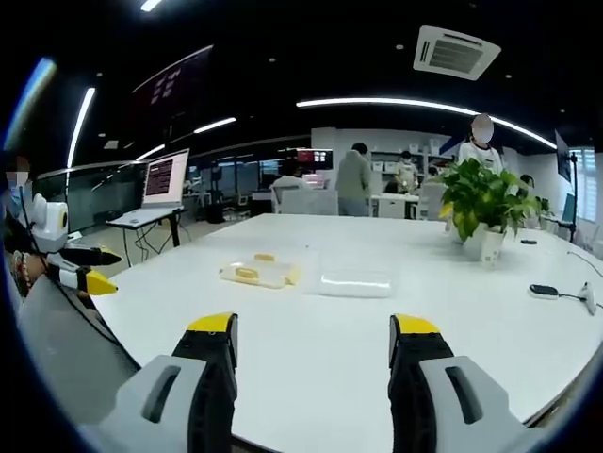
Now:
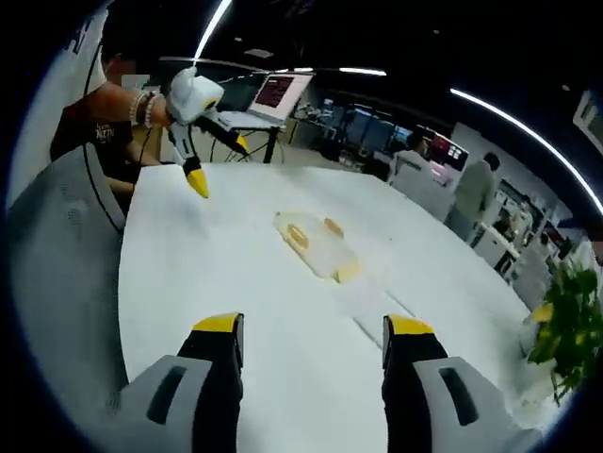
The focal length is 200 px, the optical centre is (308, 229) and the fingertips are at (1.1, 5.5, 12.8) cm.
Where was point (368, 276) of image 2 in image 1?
[309, 270]
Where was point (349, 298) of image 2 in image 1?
[306, 288]
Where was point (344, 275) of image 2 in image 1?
[293, 279]
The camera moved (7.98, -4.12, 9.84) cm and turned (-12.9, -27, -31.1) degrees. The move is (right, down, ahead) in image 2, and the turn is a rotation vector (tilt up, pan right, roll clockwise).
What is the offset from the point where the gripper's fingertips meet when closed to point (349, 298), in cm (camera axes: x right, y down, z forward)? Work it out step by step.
Same point in image 1: (306, 288)
Lens distortion: too large to triangulate
Estimated depth ~ 29.5 cm
Right of the camera ~ 6.3 cm
Down from the camera ~ 10.8 cm
From the fingertips = (right, down, depth) - fingertips = (6.3, 10.8, 29.5) - (1.1, 5.5, 12.8) = (5.2, 5.3, 16.7) cm
Between the fingers? no
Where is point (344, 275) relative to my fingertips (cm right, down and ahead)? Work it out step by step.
Same point in image 1: (293, 279)
Lens distortion: too large to triangulate
Estimated depth ~ 33.6 cm
Right of the camera ~ 6.1 cm
Down from the camera ~ 8.0 cm
From the fingertips = (right, down, depth) - fingertips = (6.1, 8.0, 33.6) - (1.1, 5.5, 12.8) = (5.0, 2.5, 20.8) cm
Between the fingers? no
